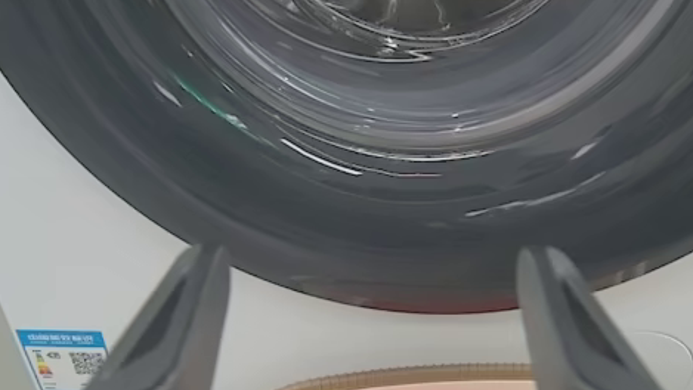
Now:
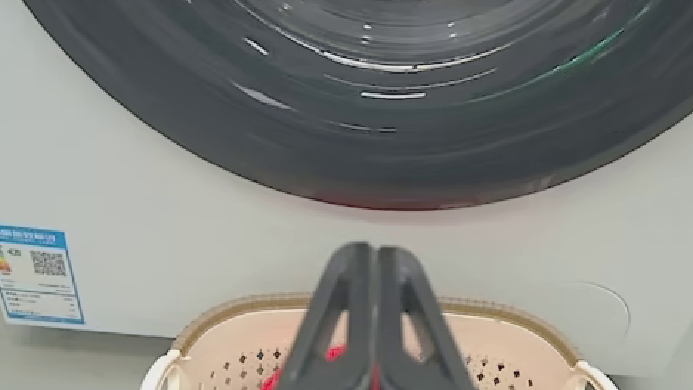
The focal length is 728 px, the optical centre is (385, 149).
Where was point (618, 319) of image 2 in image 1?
[681, 365]
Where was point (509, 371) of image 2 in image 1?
out of view
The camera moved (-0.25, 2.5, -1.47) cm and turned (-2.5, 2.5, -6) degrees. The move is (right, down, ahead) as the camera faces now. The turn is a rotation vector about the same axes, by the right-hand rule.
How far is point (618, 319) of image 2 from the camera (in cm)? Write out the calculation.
In image 1: (681, 365)
Lens distortion: small
Corrected for the turn = (681, 365) rotated by (2.5, -2.5, 6) degrees = (620, 355)
Disparity in y = 355 - 319 = 36 px
Pixels from centre = 355 - 149 = 206 px
Depth = (focal length × move down - pixels from centre × move ahead) / disparity = (728 × 2.5 - 206 × (-1.47)) / 36 = (1820 - (-302.82)) / 36 = 2122.82 / 36 = 59.0 cm
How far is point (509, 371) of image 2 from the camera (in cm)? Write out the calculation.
In image 1: out of view, so can't triangulate
Depth ≈ 52.2 cm
